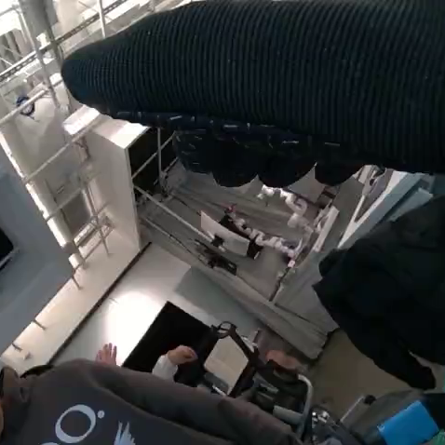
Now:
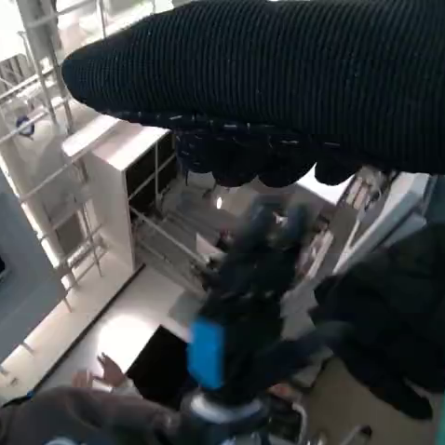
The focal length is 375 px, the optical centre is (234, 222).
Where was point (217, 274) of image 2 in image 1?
moved
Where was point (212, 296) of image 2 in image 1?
moved
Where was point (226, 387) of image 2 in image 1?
moved
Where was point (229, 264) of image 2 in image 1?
moved
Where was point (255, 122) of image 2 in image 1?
on the gripper
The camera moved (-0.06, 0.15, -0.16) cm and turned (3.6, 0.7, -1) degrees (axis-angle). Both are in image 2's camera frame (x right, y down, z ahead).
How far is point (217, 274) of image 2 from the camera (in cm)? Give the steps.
Match in image 1: it moved, so can't triangulate
Estimated depth ≈ 27.4 cm
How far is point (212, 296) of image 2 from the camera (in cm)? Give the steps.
Match in image 1: it moved, so can't triangulate
Estimated depth ≈ 27.1 cm
